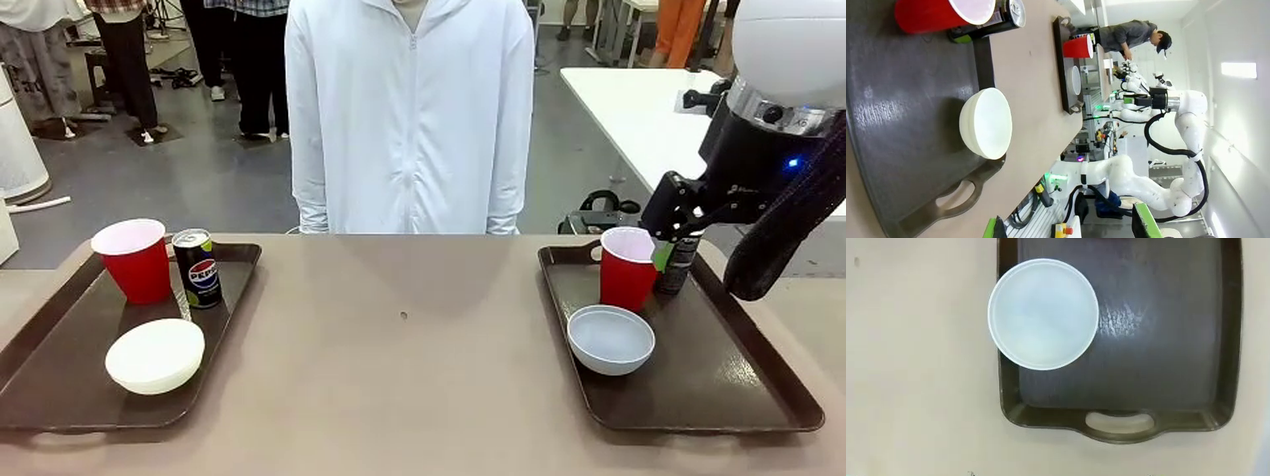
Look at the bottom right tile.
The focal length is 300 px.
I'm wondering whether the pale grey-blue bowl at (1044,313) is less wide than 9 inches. yes
